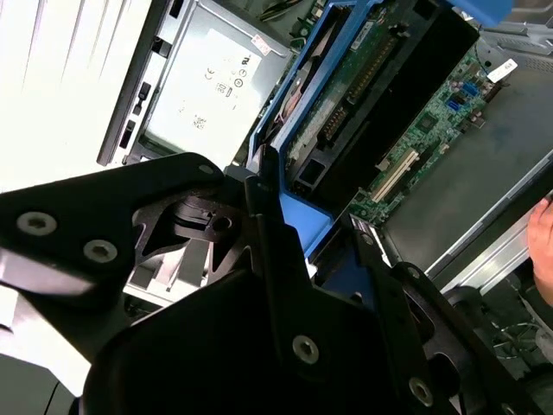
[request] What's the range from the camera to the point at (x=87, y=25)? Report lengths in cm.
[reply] roughly 23.3 centimetres
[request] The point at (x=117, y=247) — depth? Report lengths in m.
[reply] roughly 0.070 metres
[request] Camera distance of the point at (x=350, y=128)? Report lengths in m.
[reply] roughly 0.128 metres
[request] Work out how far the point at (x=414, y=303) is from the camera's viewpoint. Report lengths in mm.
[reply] roughly 114 millimetres
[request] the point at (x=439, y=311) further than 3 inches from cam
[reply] yes
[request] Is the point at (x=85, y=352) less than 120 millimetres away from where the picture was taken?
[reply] yes
